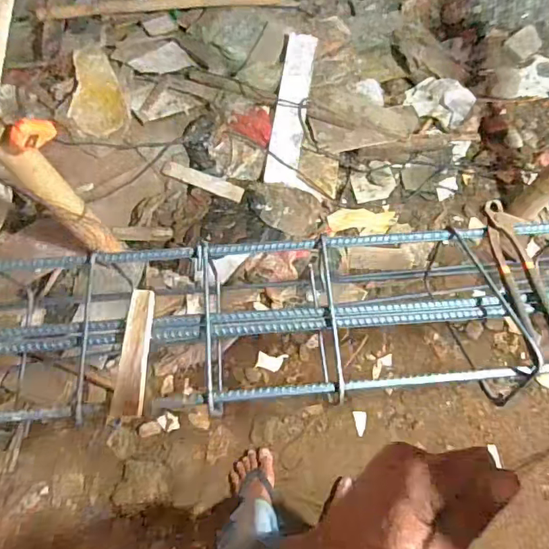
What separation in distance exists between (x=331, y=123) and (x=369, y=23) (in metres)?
0.541

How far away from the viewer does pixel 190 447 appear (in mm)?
1344

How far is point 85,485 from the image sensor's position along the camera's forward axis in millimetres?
1335

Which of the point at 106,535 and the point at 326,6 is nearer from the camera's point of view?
the point at 106,535

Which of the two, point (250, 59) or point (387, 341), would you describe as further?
point (250, 59)

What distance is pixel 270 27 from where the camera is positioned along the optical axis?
167.9 cm

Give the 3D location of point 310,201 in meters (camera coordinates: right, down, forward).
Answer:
(0.113, -0.229, 1.464)

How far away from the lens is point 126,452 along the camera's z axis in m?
1.358

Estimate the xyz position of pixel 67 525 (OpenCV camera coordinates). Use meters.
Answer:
(-0.523, 0.634, 1.305)

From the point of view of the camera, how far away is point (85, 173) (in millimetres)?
1419

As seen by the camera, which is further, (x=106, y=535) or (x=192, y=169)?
(x=192, y=169)

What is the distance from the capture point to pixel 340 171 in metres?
1.570

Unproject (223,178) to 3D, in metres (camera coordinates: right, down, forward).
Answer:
(-0.156, -0.300, 1.471)

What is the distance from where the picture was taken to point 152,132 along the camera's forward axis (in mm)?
1465

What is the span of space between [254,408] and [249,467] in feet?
0.496

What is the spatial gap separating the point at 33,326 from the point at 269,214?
796 mm

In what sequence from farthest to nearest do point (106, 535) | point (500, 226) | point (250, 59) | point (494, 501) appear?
point (250, 59), point (106, 535), point (500, 226), point (494, 501)

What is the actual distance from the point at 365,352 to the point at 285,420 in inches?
11.31

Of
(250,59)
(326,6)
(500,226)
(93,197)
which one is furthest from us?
(326,6)

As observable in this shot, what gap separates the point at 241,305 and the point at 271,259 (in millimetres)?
165

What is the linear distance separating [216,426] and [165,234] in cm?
57.2

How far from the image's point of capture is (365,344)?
136.3 centimetres

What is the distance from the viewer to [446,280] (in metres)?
1.386
